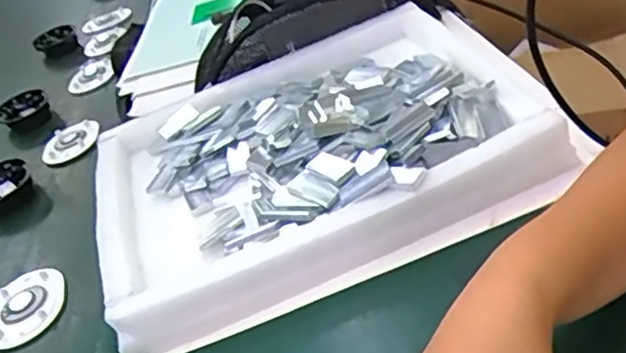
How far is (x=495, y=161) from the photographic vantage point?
0.464 m

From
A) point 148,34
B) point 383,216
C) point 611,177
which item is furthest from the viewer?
point 148,34

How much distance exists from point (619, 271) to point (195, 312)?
0.887ft

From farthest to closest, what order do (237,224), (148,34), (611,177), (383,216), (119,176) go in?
(148,34), (119,176), (237,224), (383,216), (611,177)

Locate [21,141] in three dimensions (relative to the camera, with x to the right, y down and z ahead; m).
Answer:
(-0.370, -0.045, 0.824)

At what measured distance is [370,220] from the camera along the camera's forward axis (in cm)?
45.6

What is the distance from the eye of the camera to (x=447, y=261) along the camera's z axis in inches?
17.87

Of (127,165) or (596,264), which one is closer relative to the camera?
(596,264)

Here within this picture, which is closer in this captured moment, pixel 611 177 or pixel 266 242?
pixel 611 177

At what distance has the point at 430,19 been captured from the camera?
662 mm

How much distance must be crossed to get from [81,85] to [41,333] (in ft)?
1.542

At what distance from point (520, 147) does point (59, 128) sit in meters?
0.577

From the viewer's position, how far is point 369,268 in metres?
0.476

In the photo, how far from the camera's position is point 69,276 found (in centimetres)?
57.5

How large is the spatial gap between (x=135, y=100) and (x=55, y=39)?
1.265 ft

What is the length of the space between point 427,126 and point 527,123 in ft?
0.250

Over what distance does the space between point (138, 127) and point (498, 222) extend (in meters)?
0.375

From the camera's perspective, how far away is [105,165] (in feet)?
2.026

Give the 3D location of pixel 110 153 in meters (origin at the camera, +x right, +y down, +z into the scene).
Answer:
(-0.196, -0.022, 0.629)

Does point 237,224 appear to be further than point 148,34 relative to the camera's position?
No

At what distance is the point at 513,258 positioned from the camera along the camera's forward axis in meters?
0.327

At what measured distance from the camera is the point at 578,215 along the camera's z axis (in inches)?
13.61

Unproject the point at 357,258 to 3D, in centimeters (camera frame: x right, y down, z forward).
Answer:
(3.2, 5.9, 46.9)
